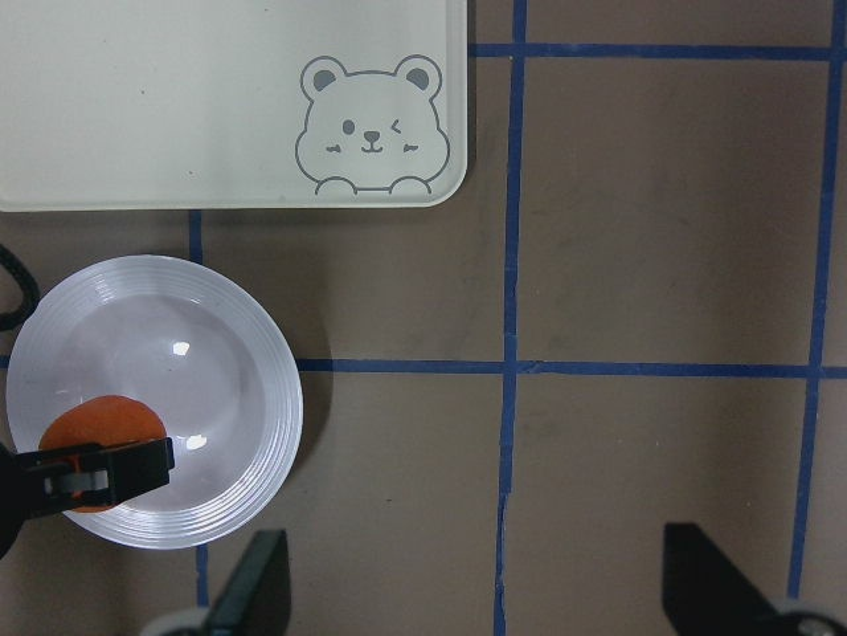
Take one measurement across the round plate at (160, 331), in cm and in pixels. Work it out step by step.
Real span: about 22.4 cm
Edge pixels: (66, 280), (247, 521)
Span in the image = sqrt((247 - 66)^2 + (521 - 280)^2) = 301 px
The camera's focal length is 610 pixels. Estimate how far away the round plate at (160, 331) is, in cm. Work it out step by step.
Distance from the camera = focal length * real span / span in the image = 610 * 22.4 / 301 = 45.4 cm
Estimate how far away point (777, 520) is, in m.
0.494
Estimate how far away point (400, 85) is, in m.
0.457
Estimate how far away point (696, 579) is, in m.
0.129
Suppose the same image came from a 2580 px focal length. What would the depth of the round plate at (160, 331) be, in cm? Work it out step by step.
Distance from the camera = focal length * real span / span in the image = 2580 * 22.4 / 301 = 192.0 cm
